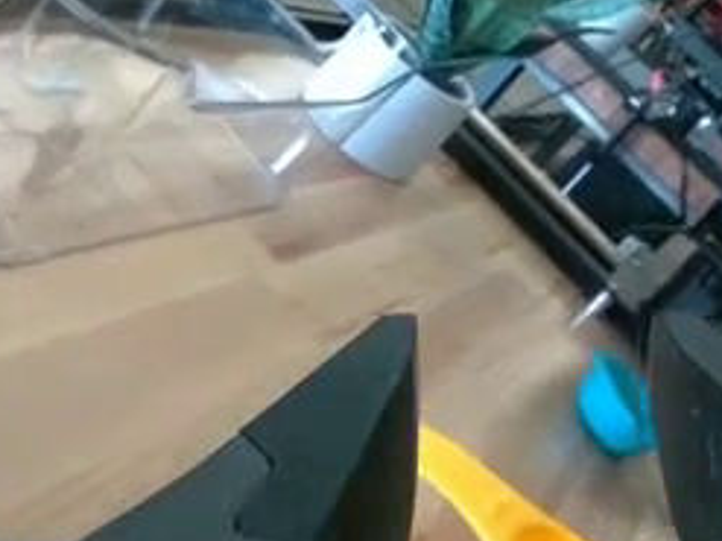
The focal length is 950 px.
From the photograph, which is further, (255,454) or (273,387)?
(273,387)

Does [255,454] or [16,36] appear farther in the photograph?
[16,36]

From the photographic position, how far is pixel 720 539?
8.5 cm

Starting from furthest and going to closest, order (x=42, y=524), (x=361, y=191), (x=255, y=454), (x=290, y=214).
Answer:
1. (x=361, y=191)
2. (x=290, y=214)
3. (x=42, y=524)
4. (x=255, y=454)

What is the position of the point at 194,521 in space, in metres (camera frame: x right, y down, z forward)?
(-0.010, 0.016, 0.063)

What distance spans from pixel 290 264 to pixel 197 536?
41.9cm

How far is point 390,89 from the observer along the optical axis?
0.586 m

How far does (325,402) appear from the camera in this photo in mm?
83

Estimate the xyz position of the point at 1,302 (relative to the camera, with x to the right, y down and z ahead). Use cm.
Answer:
(-12.0, 1.0, 33.5)

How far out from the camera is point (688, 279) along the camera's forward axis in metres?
0.732

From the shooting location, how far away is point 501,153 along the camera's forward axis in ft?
2.716

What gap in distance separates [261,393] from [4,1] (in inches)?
6.95

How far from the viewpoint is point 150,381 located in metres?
0.355

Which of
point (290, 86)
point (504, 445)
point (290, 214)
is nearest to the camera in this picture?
point (504, 445)

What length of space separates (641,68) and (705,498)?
1.870 metres

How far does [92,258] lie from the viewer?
383 millimetres

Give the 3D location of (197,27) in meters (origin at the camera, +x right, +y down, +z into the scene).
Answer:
(-0.104, -0.157, 0.613)

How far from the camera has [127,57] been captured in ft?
0.968

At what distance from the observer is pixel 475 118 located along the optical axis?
0.846 meters

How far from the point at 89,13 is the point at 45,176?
0.432ft

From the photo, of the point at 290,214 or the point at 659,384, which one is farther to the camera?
the point at 290,214

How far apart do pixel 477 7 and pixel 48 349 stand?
0.369 metres

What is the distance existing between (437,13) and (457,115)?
0.233 ft
